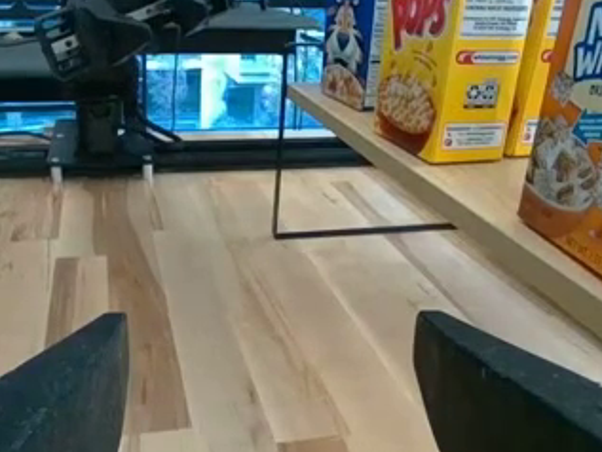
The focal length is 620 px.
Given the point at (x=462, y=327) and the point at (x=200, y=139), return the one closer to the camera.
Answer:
the point at (x=462, y=327)
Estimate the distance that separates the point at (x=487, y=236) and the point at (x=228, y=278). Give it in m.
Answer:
0.283 m
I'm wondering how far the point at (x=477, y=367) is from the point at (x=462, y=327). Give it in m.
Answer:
0.014 m
